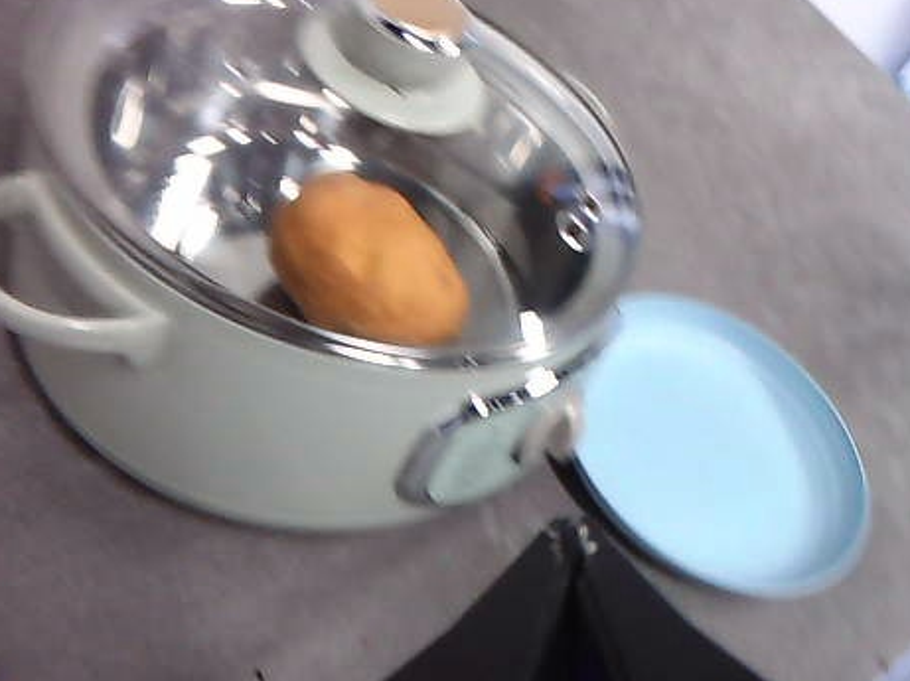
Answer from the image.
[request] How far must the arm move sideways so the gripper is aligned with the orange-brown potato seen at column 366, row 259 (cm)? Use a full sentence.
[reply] The left/right gap between the gripper fingers and the orange-brown potato seen at column 366, row 259 measures 8.3 centimeters to the left.
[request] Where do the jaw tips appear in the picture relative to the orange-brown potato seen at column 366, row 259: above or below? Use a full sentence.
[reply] The jaw tips appear below the orange-brown potato seen at column 366, row 259 in the picture.
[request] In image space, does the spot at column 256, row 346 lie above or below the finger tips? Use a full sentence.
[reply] In the frame, the spot at column 256, row 346 is above the finger tips.
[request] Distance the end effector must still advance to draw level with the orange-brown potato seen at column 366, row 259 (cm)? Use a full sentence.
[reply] Projected onto the approach axis, the distance from the fingertips to the orange-brown potato seen at column 366, row 259 comes to 23.9 centimeters.
